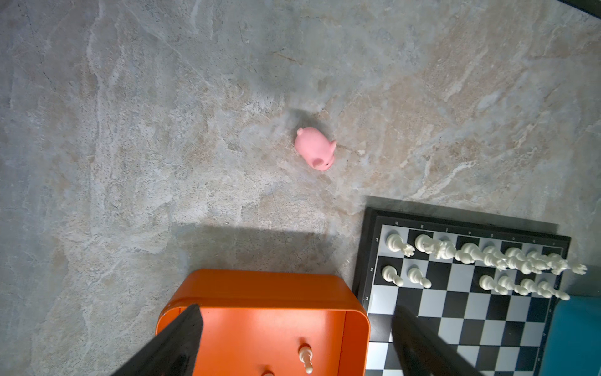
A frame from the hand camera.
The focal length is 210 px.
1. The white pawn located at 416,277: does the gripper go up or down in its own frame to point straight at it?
down
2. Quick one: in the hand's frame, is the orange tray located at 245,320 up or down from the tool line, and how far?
down by 13.3 cm
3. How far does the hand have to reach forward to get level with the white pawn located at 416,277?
10.7 cm
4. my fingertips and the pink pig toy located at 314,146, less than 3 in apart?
no
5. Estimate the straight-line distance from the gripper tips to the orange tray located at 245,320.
17.0 cm
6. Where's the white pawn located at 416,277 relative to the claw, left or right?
right
